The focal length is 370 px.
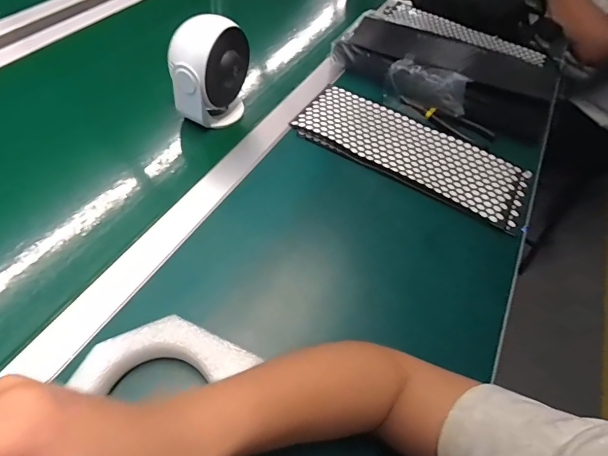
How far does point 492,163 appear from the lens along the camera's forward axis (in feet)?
1.876

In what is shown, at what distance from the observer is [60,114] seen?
814mm

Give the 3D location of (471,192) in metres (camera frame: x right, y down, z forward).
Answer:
(0.224, -0.048, 0.533)

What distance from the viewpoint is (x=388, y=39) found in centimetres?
71.4

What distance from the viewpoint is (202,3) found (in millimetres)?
1006

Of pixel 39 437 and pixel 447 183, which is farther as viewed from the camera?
pixel 447 183

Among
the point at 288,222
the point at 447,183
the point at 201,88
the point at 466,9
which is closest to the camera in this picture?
the point at 201,88

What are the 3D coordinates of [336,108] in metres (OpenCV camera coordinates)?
(0.049, -0.189, 0.594)

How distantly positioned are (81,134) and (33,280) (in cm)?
63.4

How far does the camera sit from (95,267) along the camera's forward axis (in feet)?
1.256

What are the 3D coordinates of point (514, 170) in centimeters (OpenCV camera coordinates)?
(29.8, -8.2, 57.1)

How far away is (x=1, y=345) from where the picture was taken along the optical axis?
0.318 m

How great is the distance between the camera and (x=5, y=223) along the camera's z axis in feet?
2.703

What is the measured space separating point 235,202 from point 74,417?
49.7cm

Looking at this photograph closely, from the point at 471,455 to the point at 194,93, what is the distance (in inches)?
18.15

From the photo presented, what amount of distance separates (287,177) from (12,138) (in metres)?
0.684

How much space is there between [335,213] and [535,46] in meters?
0.574

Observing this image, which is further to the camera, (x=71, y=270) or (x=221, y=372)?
(x=71, y=270)

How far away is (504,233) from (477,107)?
0.216 meters

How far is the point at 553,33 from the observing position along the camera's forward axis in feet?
2.872

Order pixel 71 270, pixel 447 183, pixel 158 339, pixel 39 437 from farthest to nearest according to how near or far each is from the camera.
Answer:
pixel 447 183 > pixel 71 270 > pixel 158 339 > pixel 39 437

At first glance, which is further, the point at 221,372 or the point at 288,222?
the point at 288,222

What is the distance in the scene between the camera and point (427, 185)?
525 mm
